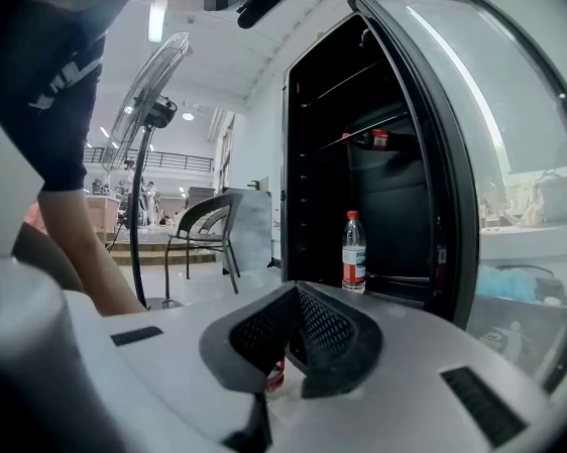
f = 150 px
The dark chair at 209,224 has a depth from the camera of 1.301 m.
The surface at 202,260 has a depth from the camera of 1.784 m.
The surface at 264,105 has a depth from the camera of 1.942 m.
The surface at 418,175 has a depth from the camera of 0.348 m.
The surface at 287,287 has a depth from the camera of 0.106 m.
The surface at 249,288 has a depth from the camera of 1.126 m.
